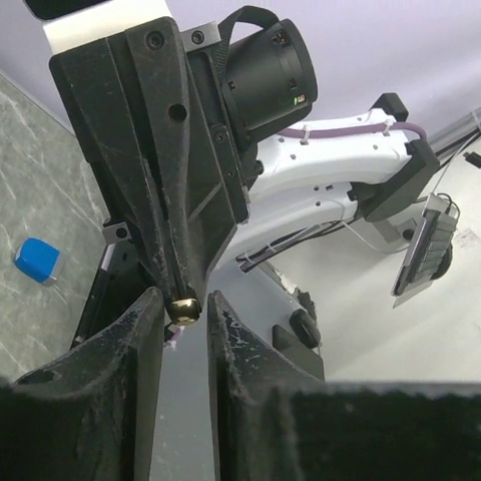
1. tcp to the blue block along the approach axis, how far
0.22 m
2. From the wrist camera, does the blue block show up left or right of the gripper?
left
